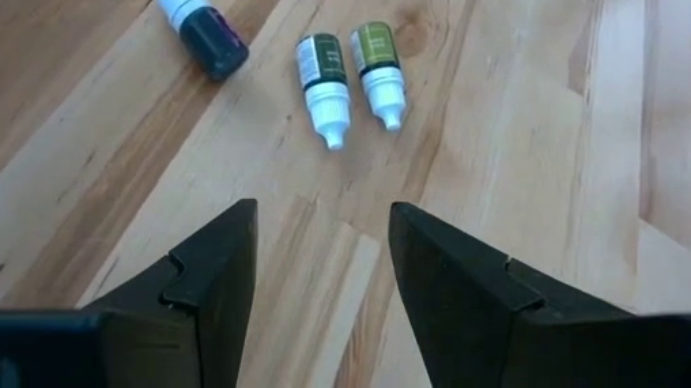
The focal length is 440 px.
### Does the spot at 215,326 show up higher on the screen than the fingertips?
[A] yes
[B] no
B

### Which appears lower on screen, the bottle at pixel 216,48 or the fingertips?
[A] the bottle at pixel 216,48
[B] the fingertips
B

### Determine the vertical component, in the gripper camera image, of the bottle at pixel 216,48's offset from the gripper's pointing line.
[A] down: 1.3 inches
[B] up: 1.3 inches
B

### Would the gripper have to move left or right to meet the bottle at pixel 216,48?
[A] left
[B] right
A

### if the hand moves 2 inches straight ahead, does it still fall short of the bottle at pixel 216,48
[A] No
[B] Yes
B

